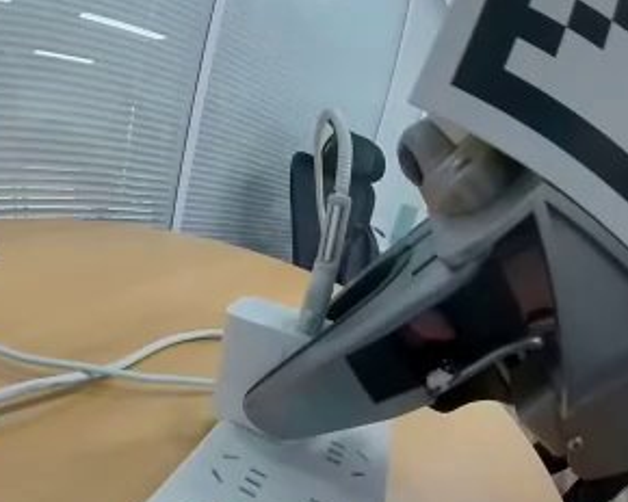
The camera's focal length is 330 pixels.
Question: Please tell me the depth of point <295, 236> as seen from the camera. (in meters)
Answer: 1.019 m or so.

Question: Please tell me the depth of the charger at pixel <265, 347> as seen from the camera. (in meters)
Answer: 0.128 m or so.

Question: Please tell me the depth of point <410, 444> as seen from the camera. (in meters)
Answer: 0.207 m or so.

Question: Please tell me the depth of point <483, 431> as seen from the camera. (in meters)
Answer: 0.264 m or so.

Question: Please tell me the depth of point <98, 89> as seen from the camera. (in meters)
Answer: 0.637 m or so.

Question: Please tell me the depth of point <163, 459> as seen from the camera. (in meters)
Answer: 0.118 m or so.

